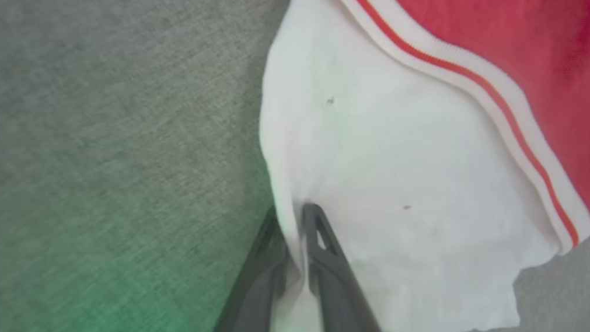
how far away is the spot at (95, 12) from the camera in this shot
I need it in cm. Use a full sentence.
The distance between the lens and the spot at (95, 12) is 8.3 centimetres.
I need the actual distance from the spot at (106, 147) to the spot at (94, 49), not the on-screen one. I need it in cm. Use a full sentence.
Measured in 3D, the distance from the spot at (106, 147) to the spot at (94, 49) is 2.9 centimetres.
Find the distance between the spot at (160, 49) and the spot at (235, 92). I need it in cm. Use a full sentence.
The spot at (160, 49) and the spot at (235, 92) are 2.6 centimetres apart.
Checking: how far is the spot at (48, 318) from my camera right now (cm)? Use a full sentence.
By my estimate, the spot at (48, 318) is 7.9 centimetres from the camera.
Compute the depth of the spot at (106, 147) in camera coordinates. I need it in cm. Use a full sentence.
From where the picture was taken, the spot at (106, 147) is about 8.4 centimetres away.
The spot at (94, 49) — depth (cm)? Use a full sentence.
The spot at (94, 49) is at a depth of 8.3 centimetres.
